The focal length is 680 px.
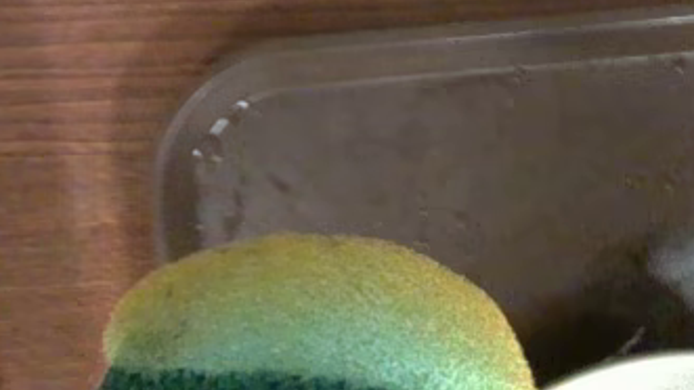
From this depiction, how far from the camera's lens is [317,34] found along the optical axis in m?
0.228

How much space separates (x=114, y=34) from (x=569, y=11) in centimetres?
14.9

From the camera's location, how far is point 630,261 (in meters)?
0.251

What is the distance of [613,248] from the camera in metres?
0.249

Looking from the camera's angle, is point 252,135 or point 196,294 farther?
point 252,135

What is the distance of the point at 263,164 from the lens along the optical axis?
23.1cm

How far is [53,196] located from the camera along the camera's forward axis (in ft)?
0.744

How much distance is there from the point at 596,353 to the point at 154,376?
0.721ft

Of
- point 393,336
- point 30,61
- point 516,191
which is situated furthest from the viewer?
point 516,191

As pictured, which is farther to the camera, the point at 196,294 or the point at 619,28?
the point at 619,28

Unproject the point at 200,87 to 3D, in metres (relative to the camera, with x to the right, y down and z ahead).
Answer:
(-0.047, -0.034, 0.219)

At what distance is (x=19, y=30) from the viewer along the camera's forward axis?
0.714 ft

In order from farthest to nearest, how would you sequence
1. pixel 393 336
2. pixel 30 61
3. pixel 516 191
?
1. pixel 516 191
2. pixel 30 61
3. pixel 393 336

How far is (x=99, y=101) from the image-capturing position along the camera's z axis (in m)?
0.224

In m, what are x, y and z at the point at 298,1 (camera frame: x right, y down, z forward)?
(-0.016, -0.062, 0.226)

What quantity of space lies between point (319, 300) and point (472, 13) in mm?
178

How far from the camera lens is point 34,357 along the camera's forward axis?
0.769ft

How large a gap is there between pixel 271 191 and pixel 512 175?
8.4cm

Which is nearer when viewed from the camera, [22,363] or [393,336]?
[393,336]

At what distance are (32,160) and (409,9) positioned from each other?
13.4cm

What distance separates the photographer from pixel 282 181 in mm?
232

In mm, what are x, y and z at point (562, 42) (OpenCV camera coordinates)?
(70, -49, 232)
